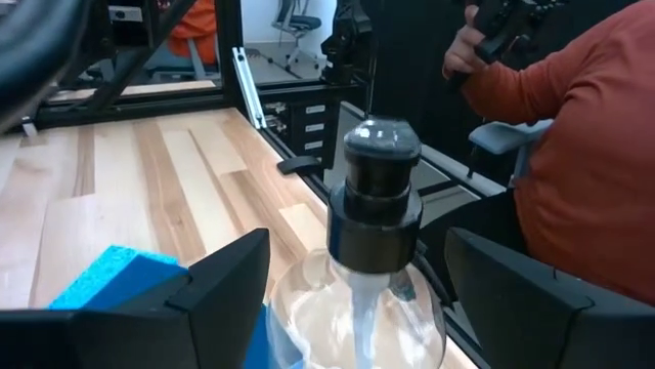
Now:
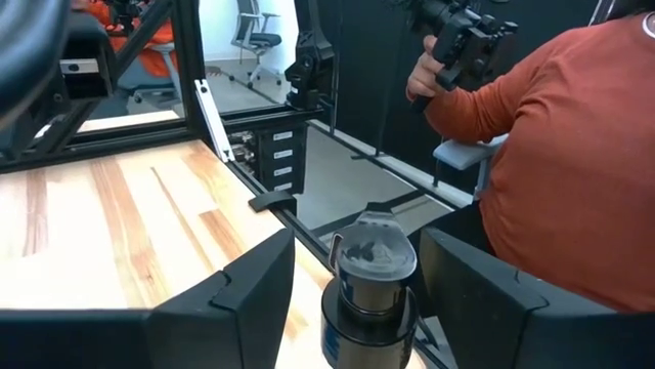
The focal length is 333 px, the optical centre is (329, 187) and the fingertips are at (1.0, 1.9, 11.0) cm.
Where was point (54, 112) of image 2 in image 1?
[101, 53]
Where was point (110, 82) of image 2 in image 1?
[151, 36]
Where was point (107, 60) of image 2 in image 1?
[151, 13]
